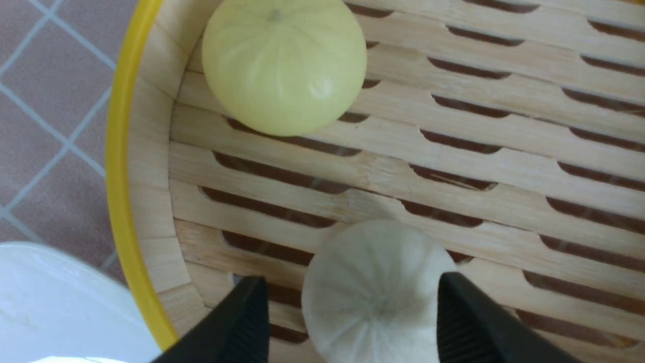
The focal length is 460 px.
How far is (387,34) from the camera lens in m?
0.182

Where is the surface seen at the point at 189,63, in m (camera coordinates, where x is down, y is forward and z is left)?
(-0.045, 0.178, 0.051)

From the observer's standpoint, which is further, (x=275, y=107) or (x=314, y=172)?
(x=314, y=172)

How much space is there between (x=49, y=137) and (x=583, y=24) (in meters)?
0.233

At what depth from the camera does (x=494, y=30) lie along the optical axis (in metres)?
0.180

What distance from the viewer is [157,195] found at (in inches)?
6.45

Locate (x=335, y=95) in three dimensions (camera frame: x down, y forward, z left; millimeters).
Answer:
(-29, 153, -4)

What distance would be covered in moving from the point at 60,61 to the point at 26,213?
0.238ft

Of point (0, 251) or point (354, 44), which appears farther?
point (0, 251)

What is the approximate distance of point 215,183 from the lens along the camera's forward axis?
0.178m

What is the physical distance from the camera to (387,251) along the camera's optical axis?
13.6 centimetres

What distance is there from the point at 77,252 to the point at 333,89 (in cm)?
13.9

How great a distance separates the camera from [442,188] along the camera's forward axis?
6.80 inches

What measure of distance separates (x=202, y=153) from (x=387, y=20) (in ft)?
0.292

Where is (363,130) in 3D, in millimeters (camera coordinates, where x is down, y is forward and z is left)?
(-20, 178, -16)

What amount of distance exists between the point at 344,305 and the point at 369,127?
0.240 feet

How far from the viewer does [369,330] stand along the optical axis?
0.131 m

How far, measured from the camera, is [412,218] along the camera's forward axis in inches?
6.75

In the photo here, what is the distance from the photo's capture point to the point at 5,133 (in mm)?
218

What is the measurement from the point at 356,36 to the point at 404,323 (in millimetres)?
93
